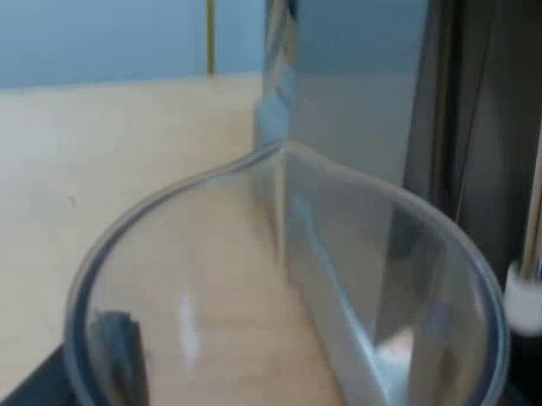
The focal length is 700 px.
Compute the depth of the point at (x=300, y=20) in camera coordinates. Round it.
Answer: 28 cm
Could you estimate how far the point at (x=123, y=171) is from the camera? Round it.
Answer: 40 cm
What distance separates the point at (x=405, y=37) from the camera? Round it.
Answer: 19 cm
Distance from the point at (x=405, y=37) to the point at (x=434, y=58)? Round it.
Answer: 1 cm
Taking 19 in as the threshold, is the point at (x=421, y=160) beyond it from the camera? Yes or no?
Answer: No
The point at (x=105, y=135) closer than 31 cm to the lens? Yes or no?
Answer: No
